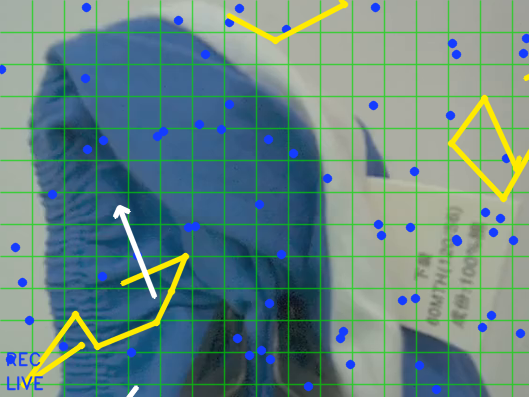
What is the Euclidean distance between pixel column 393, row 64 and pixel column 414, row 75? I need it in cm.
2.7
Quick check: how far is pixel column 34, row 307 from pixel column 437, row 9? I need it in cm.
51.9
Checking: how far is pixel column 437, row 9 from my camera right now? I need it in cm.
53.8
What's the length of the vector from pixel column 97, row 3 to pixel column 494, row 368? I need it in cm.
61.9
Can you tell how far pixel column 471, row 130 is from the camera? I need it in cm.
53.6
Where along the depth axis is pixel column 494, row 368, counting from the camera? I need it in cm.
57.9
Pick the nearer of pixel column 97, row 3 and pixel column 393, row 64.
pixel column 97, row 3
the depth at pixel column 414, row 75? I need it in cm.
52.1
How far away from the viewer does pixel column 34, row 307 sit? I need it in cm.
41.7
